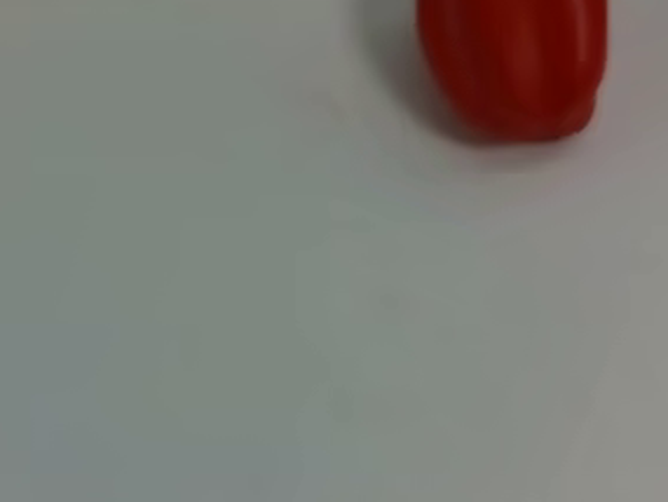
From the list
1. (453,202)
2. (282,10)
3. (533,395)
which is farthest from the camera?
(282,10)

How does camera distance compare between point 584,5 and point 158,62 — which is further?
point 158,62

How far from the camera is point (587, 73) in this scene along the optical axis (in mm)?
510

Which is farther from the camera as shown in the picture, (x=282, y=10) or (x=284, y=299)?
(x=282, y=10)

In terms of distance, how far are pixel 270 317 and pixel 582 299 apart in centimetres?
10.8

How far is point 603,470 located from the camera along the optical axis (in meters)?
0.47

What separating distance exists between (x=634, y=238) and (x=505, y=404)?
0.08 meters

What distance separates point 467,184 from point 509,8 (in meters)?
0.07

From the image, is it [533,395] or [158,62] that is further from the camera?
[158,62]

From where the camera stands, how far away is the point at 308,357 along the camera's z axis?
499 mm

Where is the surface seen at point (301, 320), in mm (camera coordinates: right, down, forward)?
(-12, 25, 507)

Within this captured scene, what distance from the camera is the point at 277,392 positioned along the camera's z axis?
491 mm

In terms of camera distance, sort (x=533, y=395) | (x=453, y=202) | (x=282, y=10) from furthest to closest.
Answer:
(x=282, y=10), (x=453, y=202), (x=533, y=395)

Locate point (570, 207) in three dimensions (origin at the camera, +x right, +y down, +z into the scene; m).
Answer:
(0.084, -0.015, 0.527)

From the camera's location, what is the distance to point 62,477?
1.566 feet

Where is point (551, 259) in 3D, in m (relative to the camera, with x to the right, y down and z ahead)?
(0.076, 0.003, 0.516)

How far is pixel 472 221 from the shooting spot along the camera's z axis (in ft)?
1.72

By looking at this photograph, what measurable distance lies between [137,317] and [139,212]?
0.05m

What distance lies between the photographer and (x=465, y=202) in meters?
0.53

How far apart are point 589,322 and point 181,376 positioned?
5.56 inches

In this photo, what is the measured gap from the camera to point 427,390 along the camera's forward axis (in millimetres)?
490

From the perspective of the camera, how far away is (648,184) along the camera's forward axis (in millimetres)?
531
